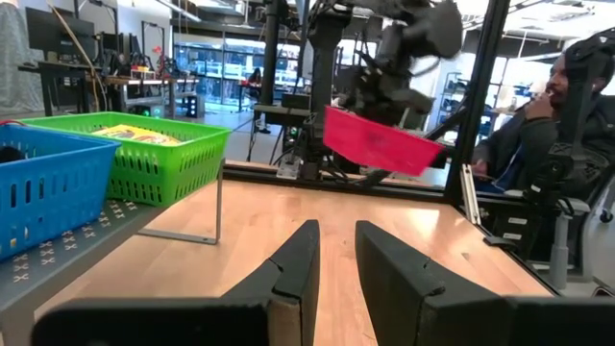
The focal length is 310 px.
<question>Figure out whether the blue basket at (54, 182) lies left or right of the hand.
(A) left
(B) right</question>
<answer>A</answer>
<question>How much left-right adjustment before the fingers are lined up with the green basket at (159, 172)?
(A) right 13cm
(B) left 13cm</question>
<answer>B</answer>
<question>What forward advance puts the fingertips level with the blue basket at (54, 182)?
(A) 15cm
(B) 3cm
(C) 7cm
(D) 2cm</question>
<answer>C</answer>
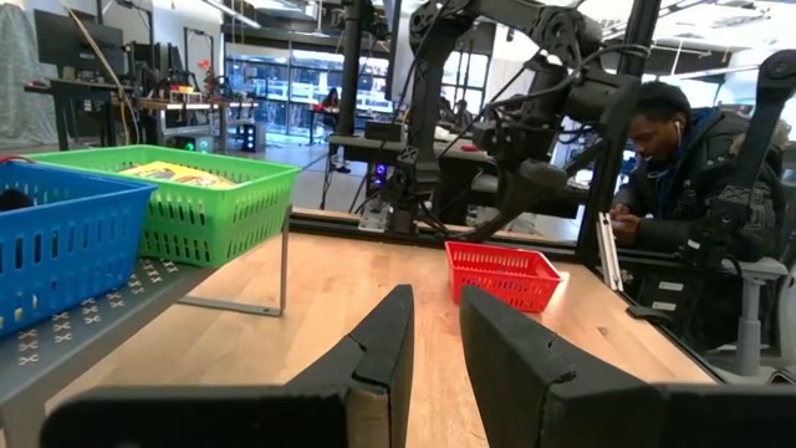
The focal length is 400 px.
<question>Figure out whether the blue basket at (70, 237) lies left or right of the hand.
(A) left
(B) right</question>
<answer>A</answer>
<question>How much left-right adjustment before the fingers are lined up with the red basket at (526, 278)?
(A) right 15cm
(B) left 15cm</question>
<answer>A</answer>
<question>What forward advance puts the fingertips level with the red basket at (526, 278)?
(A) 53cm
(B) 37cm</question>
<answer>B</answer>
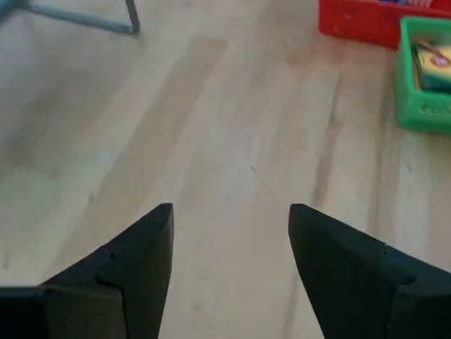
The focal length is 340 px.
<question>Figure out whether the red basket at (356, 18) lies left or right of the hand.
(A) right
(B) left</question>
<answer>A</answer>
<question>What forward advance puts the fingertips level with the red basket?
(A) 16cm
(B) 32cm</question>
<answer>B</answer>
